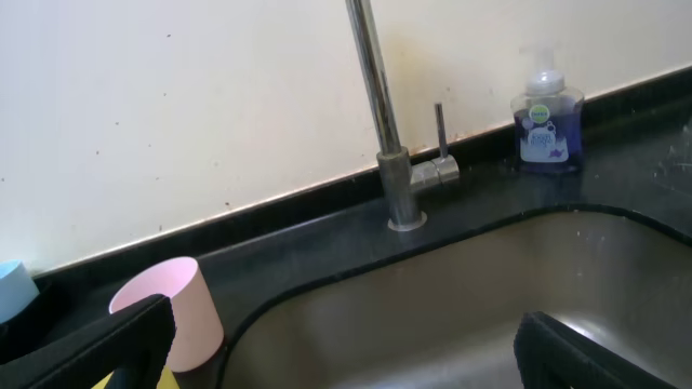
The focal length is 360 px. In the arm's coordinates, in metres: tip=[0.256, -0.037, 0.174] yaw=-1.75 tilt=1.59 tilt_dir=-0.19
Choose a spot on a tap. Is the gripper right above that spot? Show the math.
Tap: at (370, 76)
Going straight down, the gripper lands: below the image
Offset right in the image ≈ 0.027 m
Offset up in the image ≈ 0.303 m
Image right, in the arm's axes = (cos(yaw), sin(yaw)) = (cos(-1.75), sin(-1.75)) = (-0.178, -0.984)
Image up, in the arm's axes = (-sin(yaw), cos(yaw)) = (0.984, -0.178)
Move = offset right · image right + offset up · image up = 0.027 · (-0.178, -0.984) + 0.303 · (0.984, -0.178) = (0.293, -0.081) m
Target = tip + move = (0.256, -0.037) + (0.293, -0.081) = (0.549, -0.118) m
Length of the move = √(0.293² + (-0.081)²) = 0.304 m
Lined up (within 0.02 m)? 0.304 ≥ 0.02, so no
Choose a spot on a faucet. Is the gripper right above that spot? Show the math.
Faucet: at (373, 108)
Going straight down, the gripper lands: below the image
Offset right in the image ≈ 0.021 m
Offset up in the image ≈ 0.303 m
Image right, in the arm's axes = (cos(yaw), sin(yaw)) = (cos(-1.75), sin(-1.75)) = (-0.178, -0.984)
Image up, in the arm's axes = (-sin(yaw), cos(yaw)) = (0.984, -0.178)
Move = offset right · image right + offset up · image up = 0.021 · (-0.178, -0.984) + 0.303 · (0.984, -0.178) = (0.294, -0.075) m
Target = tip + move = (0.256, -0.037) + (0.294, -0.075) = (0.550, -0.112) m
Length of the move = √(0.294² + (-0.075)²) = 0.303 m
Lined up (within 0.02 m)? 0.303 ≥ 0.02, so no
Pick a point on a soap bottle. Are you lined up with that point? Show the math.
Soap bottle: at (548, 124)
Going straight down, the gripper lands: below the image
Offset right in the image ≈ 0.211 m
Offset up in the image ≈ 0.336 m
Image right, in the arm's axes = (cos(yaw), sin(yaw)) = (cos(-1.75), sin(-1.75)) = (-0.178, -0.984)
Image up, in the arm's axes = (-sin(yaw), cos(yaw)) = (0.984, -0.178)
Move = offset right · image right + offset up · image up = 0.211 · (-0.178, -0.984) + 0.336 · (0.984, -0.178) = (0.293, -0.267) m
Target = tip + move = (0.256, -0.037) + (0.293, -0.267) = (0.549, -0.304) m
Length of the move = √(0.293² + (-0.267)²) = 0.396 m
Lined up (within 0.02 m)? 0.396 ≥ 0.02, so no
